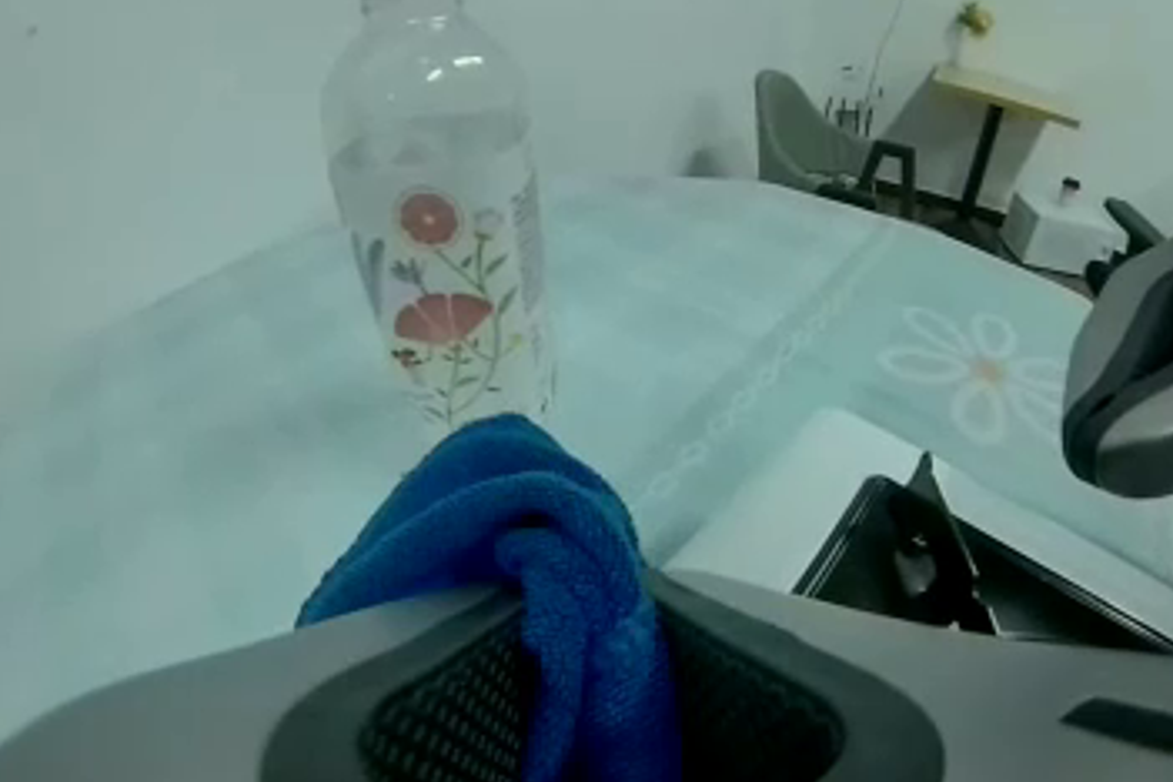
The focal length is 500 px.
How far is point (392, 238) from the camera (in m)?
0.168
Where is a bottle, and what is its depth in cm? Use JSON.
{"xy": [422, 105], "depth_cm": 14.7}
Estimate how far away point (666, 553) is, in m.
0.212
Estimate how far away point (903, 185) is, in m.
1.167
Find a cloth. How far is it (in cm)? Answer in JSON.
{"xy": [496, 509], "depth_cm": 10.1}
